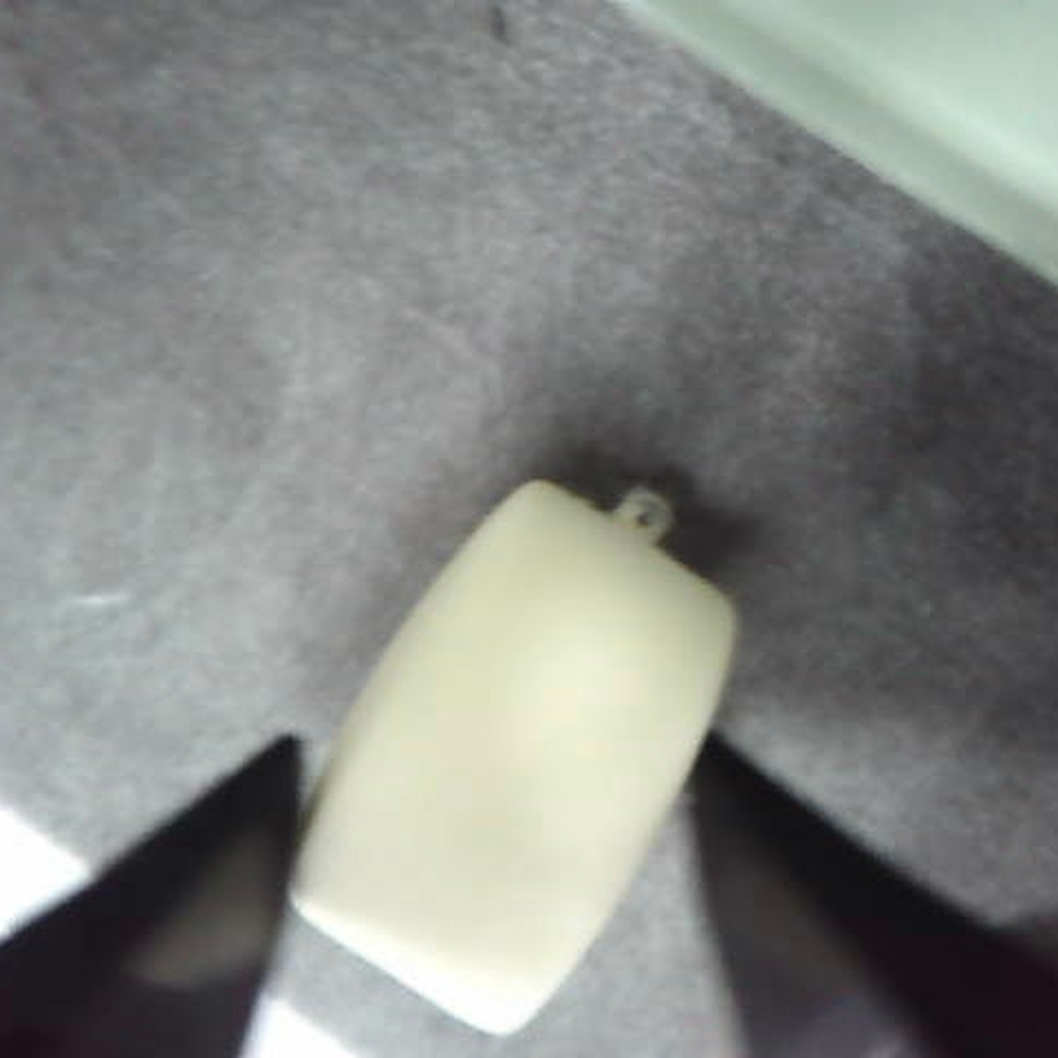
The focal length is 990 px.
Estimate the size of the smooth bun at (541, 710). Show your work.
True size ≈ 6.4 cm
Edge pixels: (384, 969), (667, 506)
Apparent size = √((667 - 384)² + (969 - 506)²) = 543 px
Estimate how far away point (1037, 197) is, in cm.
7.5
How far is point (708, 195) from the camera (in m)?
0.12
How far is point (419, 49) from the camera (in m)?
0.12
